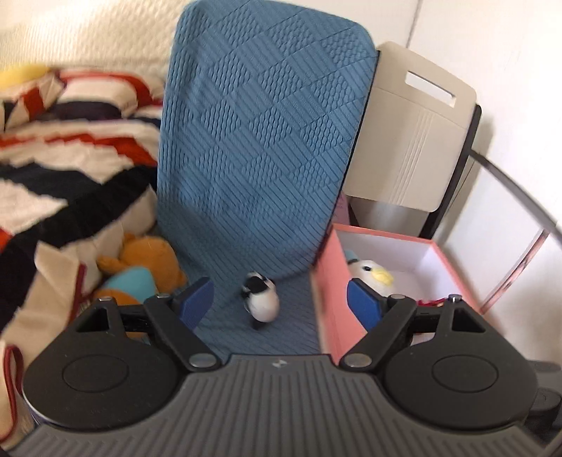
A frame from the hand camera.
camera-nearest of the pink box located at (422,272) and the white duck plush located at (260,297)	the white duck plush
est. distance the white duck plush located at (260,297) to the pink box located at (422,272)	49.0 centimeters
